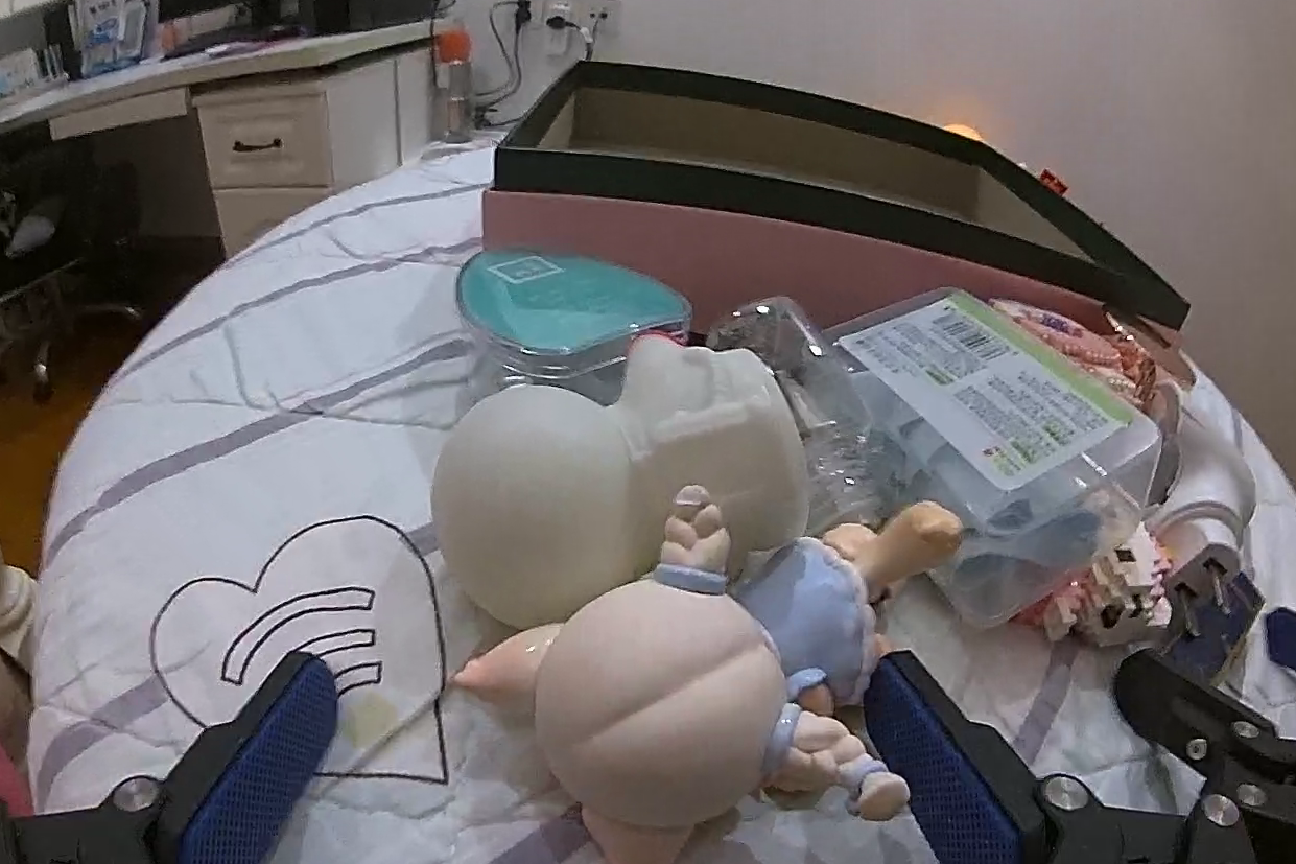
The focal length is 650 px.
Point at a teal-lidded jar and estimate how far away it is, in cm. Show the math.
Location: (567, 307)
Edge pixels: (465, 321), (687, 334)
Size in the image = √((687 − 465)² + (334 − 321)²) = 222 px
True size ≈ 5.2 cm
Distance from the camera = focal length × true size ÷ size in the image = 650 × 5.2 ÷ 222 = 15.2 cm
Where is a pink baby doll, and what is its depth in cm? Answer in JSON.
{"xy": [673, 715], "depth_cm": 7.9}
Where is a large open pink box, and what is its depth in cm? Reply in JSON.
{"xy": [777, 244], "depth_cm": 18.1}
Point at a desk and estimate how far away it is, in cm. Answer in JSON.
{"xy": [243, 98], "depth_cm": 85.4}
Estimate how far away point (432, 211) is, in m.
0.272
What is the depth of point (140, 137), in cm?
148.5
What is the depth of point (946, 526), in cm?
9.9
